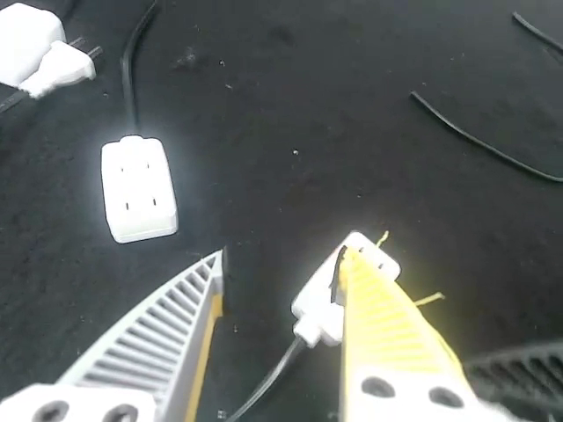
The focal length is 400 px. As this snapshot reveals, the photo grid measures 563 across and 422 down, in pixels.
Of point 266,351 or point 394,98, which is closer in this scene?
point 266,351

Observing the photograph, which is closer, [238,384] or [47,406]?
[47,406]

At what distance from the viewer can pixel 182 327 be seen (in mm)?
95

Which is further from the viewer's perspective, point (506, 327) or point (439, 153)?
point (439, 153)

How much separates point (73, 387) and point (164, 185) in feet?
0.429

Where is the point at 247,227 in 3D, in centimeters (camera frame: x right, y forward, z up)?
(-1.3, 21.9, -1.2)

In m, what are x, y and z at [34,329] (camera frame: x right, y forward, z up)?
(-0.101, 0.172, -0.053)

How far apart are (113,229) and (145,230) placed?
0.046 ft

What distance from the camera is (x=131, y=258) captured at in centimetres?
19.6

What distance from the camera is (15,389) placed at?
0.523ft

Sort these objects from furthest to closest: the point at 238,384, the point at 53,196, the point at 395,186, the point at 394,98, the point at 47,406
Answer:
1. the point at 394,98
2. the point at 395,186
3. the point at 53,196
4. the point at 238,384
5. the point at 47,406

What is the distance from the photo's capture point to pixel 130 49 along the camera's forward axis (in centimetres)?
26.4

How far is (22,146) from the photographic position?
8.53 inches

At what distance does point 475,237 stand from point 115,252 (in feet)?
0.677

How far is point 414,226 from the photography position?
0.242m

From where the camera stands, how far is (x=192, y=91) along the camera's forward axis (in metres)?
0.267

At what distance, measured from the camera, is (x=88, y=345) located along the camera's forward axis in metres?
0.172

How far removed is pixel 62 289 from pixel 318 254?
5.01 inches

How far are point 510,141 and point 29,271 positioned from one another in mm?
312

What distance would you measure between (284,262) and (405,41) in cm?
23.2

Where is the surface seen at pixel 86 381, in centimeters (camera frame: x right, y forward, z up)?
(-3.5, 7.7, -3.4)

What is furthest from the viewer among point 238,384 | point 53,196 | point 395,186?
point 395,186

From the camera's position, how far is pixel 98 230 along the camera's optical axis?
20.0cm
